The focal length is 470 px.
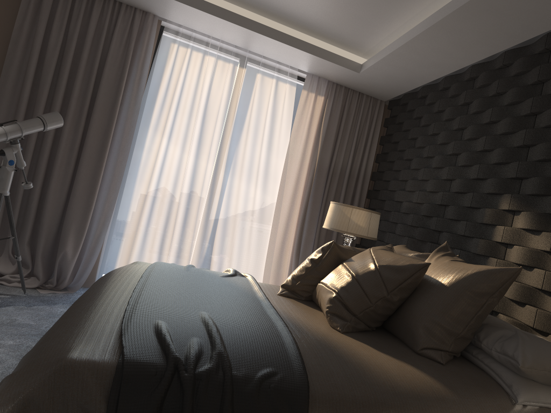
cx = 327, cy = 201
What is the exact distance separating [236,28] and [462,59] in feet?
6.26

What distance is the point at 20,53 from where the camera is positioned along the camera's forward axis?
12.5ft

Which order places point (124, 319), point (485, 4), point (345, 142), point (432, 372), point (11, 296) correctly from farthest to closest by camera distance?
point (345, 142), point (11, 296), point (485, 4), point (432, 372), point (124, 319)

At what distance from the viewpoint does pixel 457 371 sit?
1920mm

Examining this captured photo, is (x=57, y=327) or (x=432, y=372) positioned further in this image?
(x=432, y=372)

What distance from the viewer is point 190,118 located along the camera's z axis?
4.40 m

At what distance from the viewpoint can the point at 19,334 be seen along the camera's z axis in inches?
111

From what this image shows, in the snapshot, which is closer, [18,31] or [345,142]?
[18,31]

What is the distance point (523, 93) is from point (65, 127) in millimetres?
3509

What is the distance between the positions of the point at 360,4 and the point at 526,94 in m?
1.37

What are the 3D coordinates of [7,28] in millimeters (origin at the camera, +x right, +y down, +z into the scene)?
(-2593, -1409, 3841)

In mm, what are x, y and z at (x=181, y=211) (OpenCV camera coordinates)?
(-1396, 94, 4511)

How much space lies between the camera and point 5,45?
384 centimetres

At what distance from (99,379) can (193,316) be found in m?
0.49

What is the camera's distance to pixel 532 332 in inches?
96.9

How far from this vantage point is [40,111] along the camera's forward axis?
12.6 feet

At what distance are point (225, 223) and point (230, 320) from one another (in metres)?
2.92

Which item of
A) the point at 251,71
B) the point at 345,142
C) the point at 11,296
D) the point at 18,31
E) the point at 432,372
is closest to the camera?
the point at 432,372

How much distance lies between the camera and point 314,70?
4.72 m

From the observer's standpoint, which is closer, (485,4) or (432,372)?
(432,372)

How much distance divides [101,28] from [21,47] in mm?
631

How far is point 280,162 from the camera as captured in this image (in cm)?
485

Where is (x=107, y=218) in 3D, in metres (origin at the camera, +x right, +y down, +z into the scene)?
(-1.91, 0.14, 4.11)
